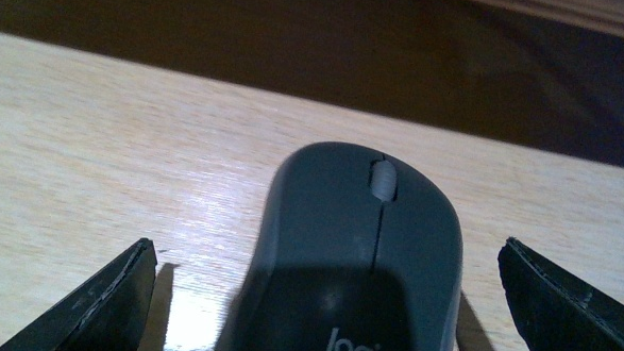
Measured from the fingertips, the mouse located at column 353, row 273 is 0.9 centimetres away.
